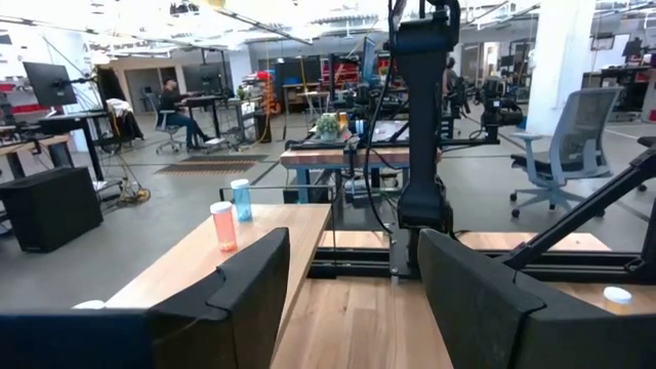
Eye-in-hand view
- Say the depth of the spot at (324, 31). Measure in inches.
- 188.6 inches
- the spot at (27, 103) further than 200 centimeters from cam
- Yes
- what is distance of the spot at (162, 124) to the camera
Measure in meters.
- 5.269 meters
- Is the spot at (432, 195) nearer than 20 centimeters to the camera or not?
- No
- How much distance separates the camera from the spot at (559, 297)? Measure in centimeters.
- 6.4 centimeters
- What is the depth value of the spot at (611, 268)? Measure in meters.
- 0.542 meters
